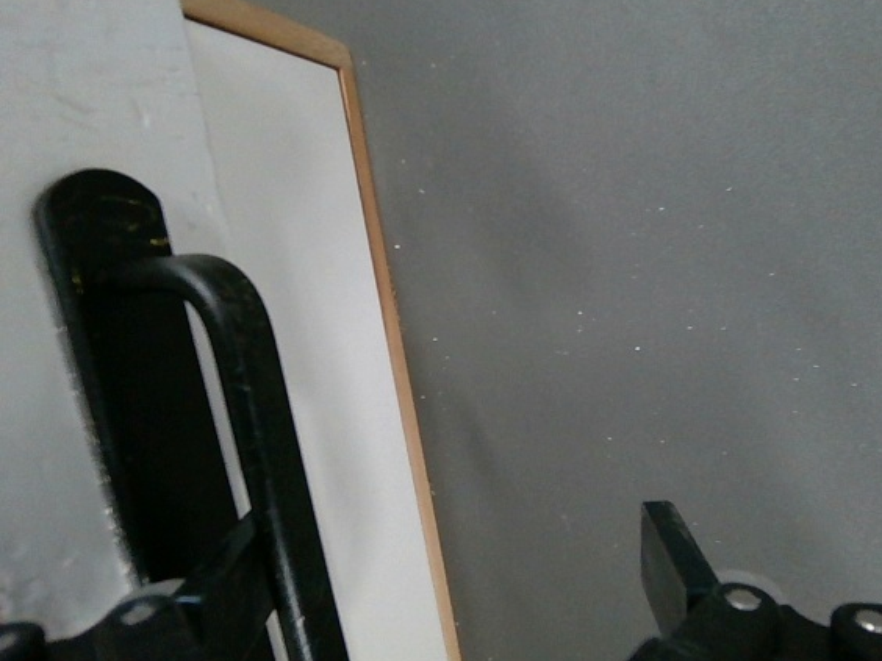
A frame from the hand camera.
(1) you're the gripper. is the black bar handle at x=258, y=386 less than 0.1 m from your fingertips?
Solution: Yep
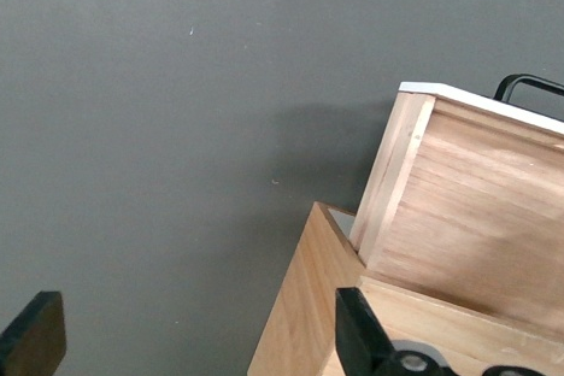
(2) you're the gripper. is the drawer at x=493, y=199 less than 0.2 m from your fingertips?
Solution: Nope
